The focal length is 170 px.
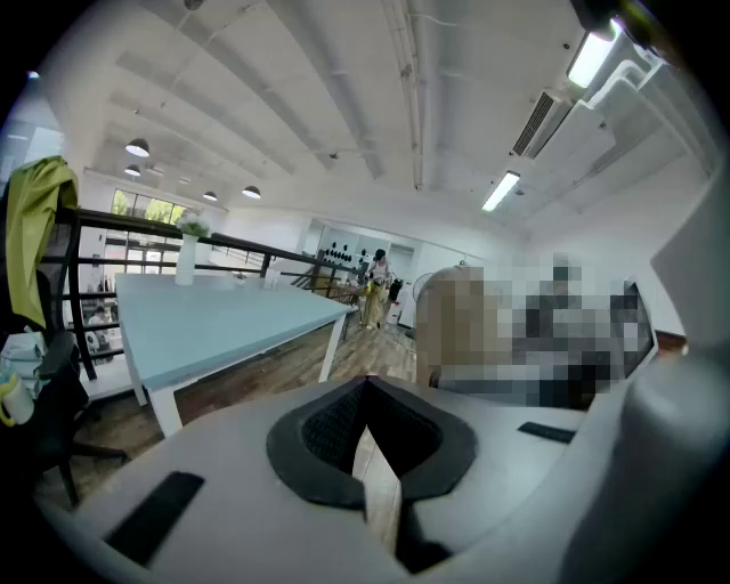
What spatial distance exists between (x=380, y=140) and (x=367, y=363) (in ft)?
12.940

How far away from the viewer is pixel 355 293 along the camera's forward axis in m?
2.942

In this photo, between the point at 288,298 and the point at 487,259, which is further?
the point at 487,259

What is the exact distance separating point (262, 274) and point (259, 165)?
4838 mm

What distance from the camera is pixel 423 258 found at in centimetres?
404.7

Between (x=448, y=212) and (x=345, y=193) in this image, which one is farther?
(x=345, y=193)

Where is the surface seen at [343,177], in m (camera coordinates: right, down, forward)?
(-0.640, -3.238, 4.351)

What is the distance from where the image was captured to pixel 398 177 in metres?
3.832

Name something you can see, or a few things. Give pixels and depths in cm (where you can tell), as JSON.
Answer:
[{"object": "table", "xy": [218, 326], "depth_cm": 42.7}, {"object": "green cloth", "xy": [35, 222]}]

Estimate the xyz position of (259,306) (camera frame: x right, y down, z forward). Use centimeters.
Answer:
(-49.6, 7.2, 72.1)

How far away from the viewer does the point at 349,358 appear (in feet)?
6.494

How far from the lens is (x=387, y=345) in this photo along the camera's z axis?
279.2 centimetres

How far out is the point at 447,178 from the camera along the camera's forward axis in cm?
314.8

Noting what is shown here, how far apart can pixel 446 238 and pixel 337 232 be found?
12.700 feet

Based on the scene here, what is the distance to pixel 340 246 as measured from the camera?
607.7cm

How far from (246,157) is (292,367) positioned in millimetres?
5555

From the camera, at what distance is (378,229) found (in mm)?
4242

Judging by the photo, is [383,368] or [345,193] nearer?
[383,368]
